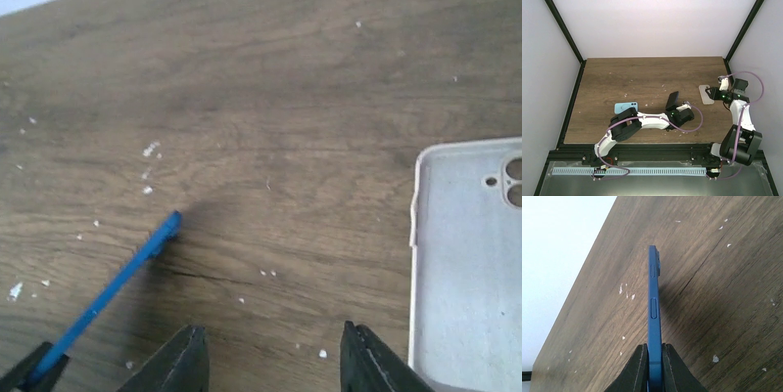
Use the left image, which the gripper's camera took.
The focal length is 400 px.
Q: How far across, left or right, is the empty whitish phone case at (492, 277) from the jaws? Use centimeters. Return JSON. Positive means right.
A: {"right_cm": 12.1}
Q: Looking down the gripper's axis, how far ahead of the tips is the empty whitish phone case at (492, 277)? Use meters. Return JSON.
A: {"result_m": 0.113}
